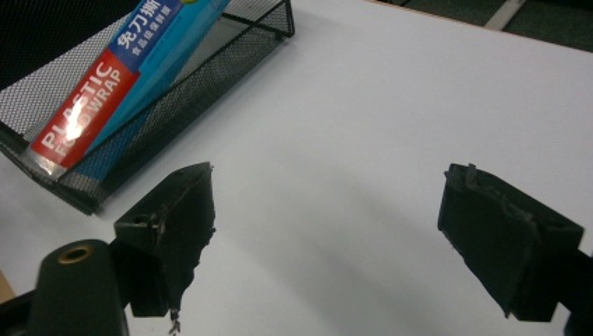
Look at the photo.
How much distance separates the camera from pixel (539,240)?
Depth: 6.3 cm.
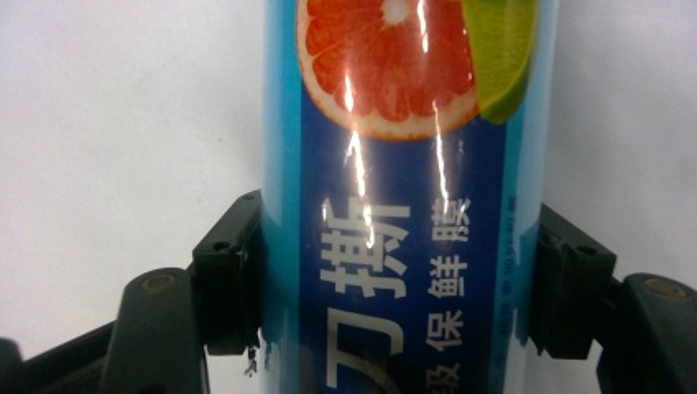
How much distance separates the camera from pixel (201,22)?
Depth: 11.3 cm.
